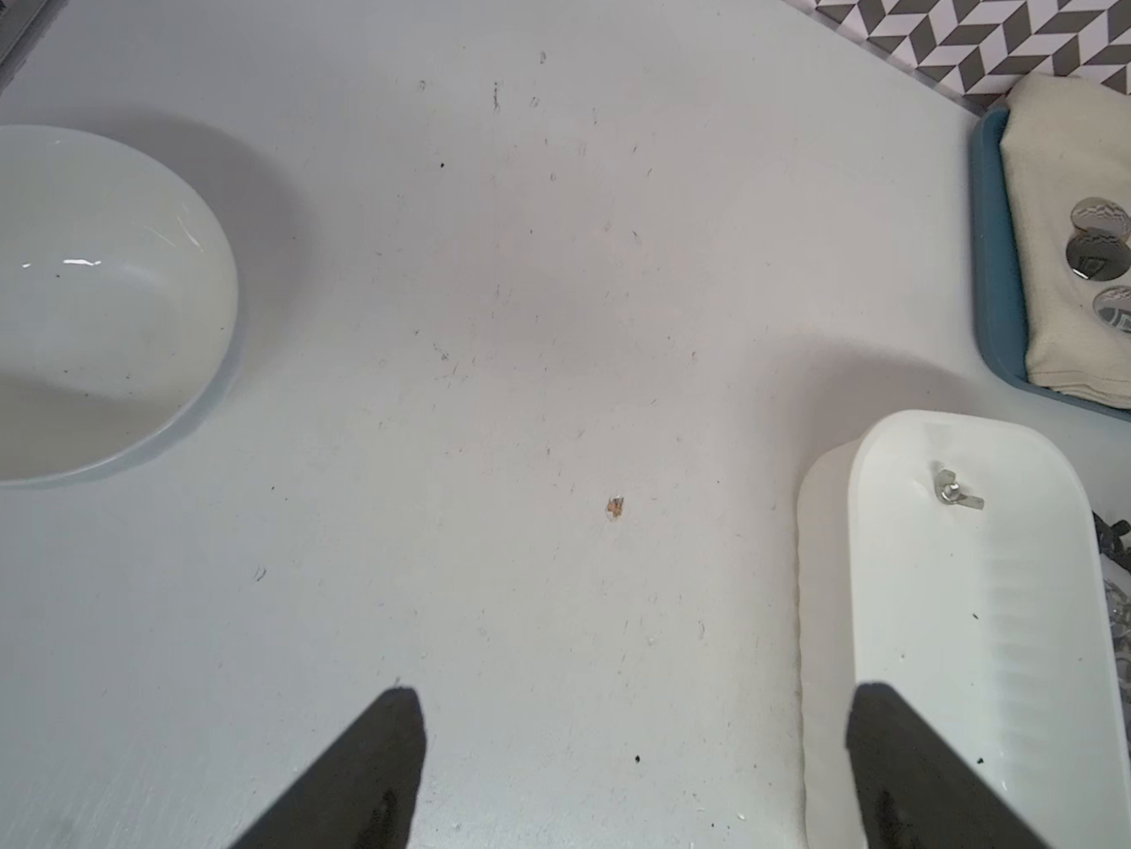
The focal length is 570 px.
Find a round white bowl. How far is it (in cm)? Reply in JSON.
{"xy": [3, 308], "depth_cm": 24.5}
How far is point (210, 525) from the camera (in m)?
0.25
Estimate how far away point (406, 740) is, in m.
0.09
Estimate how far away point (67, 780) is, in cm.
21.9
